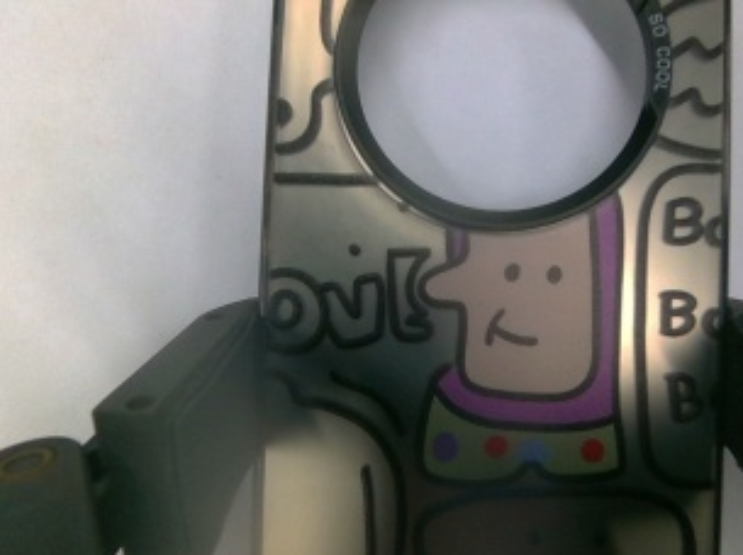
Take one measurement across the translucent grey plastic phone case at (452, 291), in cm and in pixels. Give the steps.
Physical span: about 6.8 cm
Edges: (264, 289), (722, 294)
Span in pixels = sqrt((722 - 264)^2 + (294 - 289)^2) = 458 px
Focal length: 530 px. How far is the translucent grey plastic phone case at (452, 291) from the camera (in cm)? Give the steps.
Distance = focal length * physical span / span in pixels = 530 * 6.8 / 458 = 7.9 cm
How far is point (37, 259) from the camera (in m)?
0.102
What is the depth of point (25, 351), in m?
0.102
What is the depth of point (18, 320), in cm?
10.2
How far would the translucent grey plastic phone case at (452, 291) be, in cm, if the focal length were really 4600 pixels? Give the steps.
Distance = focal length * physical span / span in pixels = 4600 * 6.8 / 458 = 68.3 cm
